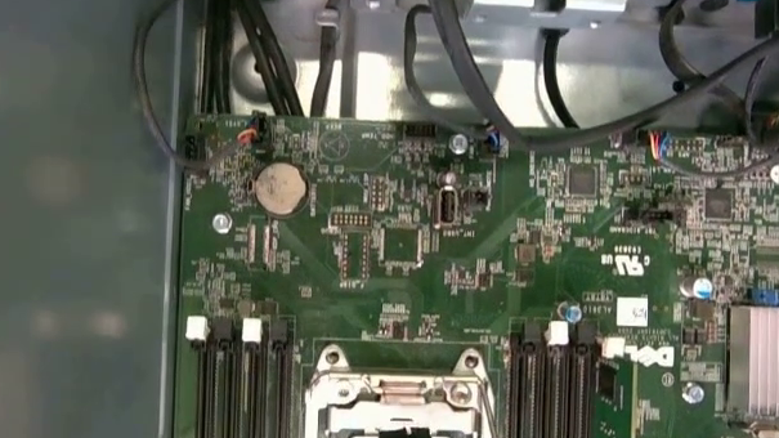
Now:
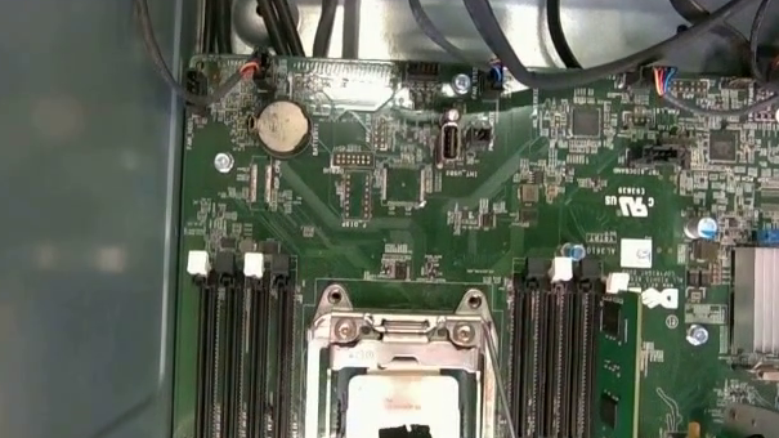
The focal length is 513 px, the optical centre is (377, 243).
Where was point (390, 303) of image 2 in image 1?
[388, 363]
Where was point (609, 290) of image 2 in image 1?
[605, 354]
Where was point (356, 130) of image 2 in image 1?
[353, 190]
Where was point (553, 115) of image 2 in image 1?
[549, 174]
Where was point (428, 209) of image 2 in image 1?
[425, 269]
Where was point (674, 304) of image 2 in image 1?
[670, 362]
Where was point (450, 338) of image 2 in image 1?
[446, 399]
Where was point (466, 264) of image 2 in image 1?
[463, 324]
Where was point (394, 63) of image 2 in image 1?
[392, 124]
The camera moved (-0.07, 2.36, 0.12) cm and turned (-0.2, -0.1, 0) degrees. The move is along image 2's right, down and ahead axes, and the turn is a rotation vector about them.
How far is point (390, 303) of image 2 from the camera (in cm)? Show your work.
Match in image 1: (388, 363)
Lens distortion: small
Without the rotation = (388, 363) rotated by (0.2, 0.1, 0) degrees = (389, 361)
Parallax in y = 361 - 303 = 58 px
Pixels from centre = 361 - 243 = 118 px
Depth = (focal length * move down - pixels from centre * move ahead) / parallax = (513 * 2.36 - 118 * 0.12) / 58 = (1210.68 - 14.16) / 58 = 1196.52 / 58 = 20.6 cm
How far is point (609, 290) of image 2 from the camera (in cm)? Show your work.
Match in image 1: (605, 354)
Lens distortion: small
Without the rotation = (605, 354) rotated by (0.2, 0.1, 0) degrees = (606, 352)
Parallax in y = 352 - 290 = 62 px
Pixels from centre = 352 - 243 = 109 px
Depth = (focal length * move down - pixels from centre * move ahead) / parallax = (513 * 2.36 - 109 * 0.12) / 62 = (1210.68 - 13.08) / 62 = 1197.6 / 62 = 19.3 cm
